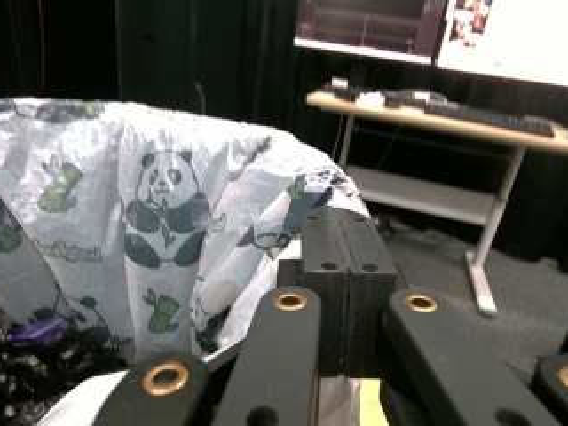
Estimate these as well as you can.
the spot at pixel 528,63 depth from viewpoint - 1.405 metres
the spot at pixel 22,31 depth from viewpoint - 1.260 metres
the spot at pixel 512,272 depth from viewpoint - 1.822 metres
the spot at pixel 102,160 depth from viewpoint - 0.239 metres
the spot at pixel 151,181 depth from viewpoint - 0.234 metres
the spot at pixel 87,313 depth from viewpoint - 0.251 metres
